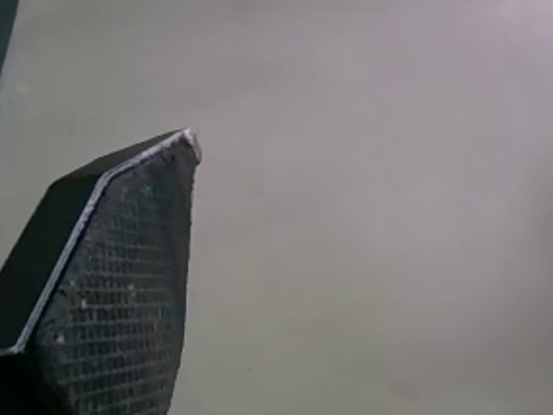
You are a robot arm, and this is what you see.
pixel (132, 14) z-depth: 319 millimetres
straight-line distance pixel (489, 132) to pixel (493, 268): 58 millimetres
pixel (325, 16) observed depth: 317 millimetres
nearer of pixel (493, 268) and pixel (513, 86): pixel (493, 268)
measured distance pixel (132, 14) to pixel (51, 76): 43 millimetres
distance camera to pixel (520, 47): 308 millimetres
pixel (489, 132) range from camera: 285 millimetres
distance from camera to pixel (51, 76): 302 millimetres
